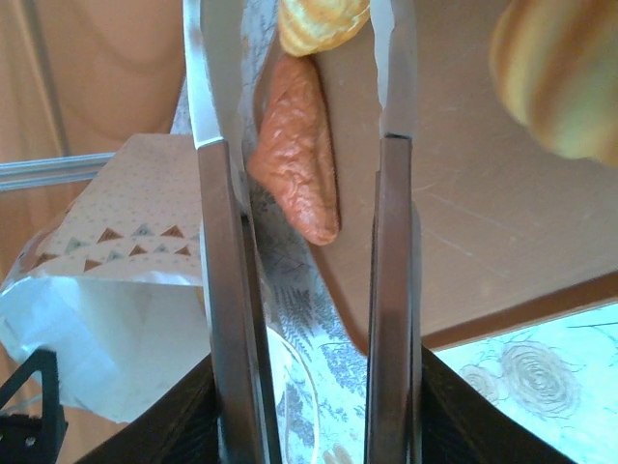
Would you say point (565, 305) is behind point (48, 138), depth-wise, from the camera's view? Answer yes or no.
no
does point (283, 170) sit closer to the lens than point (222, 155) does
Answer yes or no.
no
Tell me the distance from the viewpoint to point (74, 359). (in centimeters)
approx. 31.4 centimetres
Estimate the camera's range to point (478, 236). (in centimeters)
approx. 20.0 centimetres
